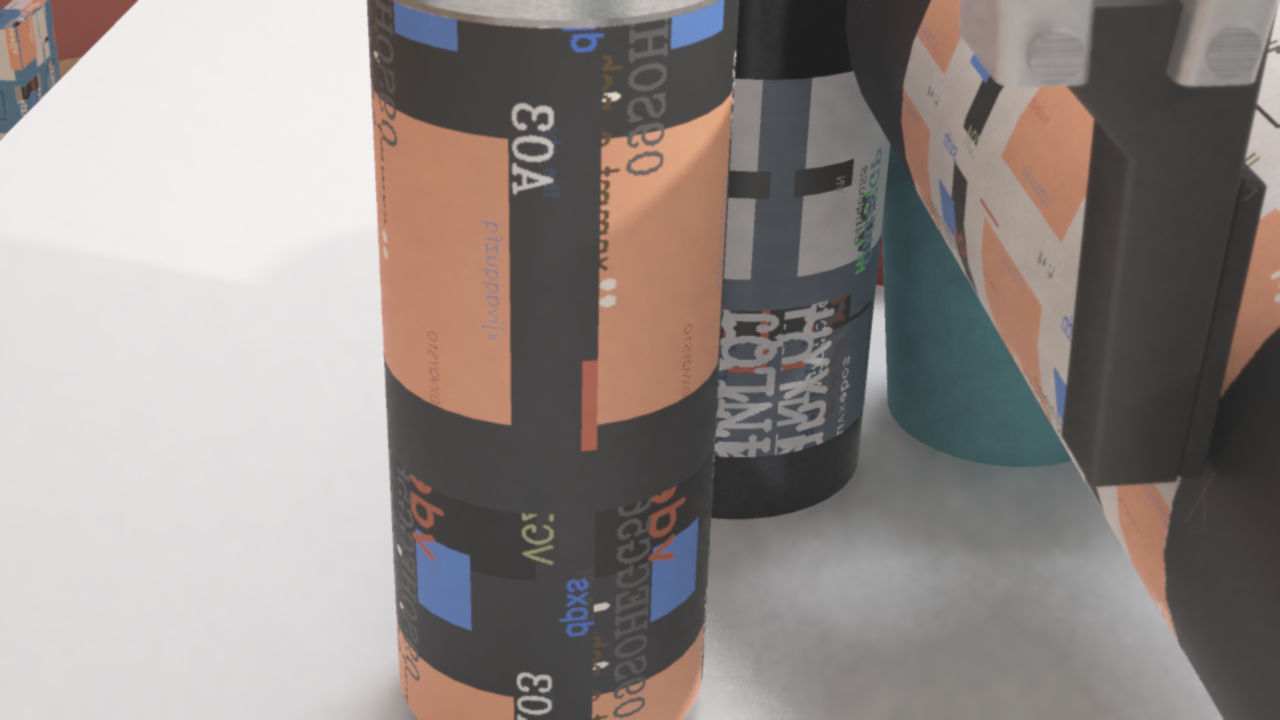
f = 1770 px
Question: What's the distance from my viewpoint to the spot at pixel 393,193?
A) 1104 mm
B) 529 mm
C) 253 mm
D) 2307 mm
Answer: C)

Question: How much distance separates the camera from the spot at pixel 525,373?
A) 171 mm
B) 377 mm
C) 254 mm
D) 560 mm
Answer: C)

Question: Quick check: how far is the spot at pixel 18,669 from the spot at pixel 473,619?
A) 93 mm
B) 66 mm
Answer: A)

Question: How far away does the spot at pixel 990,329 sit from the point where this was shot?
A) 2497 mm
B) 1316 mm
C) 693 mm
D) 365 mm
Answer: D)

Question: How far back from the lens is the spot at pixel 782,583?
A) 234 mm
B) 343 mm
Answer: B)

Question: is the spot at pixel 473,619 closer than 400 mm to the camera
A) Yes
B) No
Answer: A)

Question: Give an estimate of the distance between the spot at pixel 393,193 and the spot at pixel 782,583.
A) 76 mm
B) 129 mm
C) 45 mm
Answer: B)

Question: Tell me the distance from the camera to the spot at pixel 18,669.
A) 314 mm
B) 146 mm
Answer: A)

